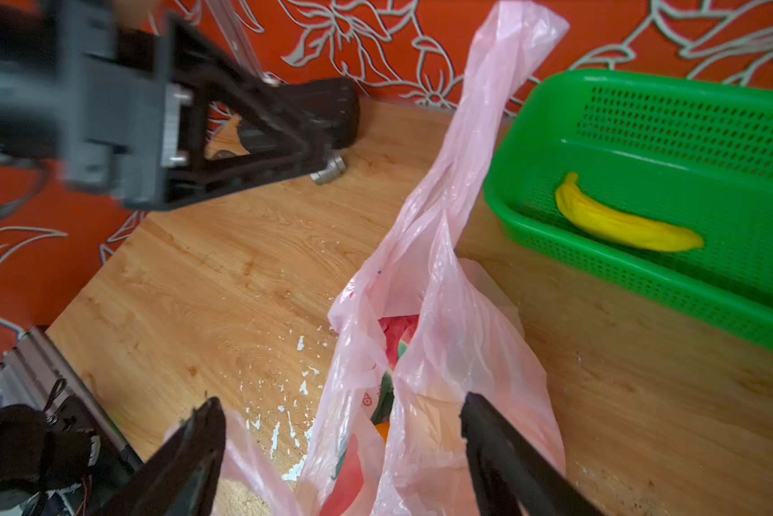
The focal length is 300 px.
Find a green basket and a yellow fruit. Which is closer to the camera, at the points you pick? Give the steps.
Green basket: at (673, 149), depth ≈ 40.8 cm
Yellow fruit: at (625, 229), depth ≈ 36.7 cm
Depths: 36.7 < 40.8
Closer to the camera: yellow fruit
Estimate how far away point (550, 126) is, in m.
0.466
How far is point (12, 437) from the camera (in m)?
0.345
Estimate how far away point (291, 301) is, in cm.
48.2
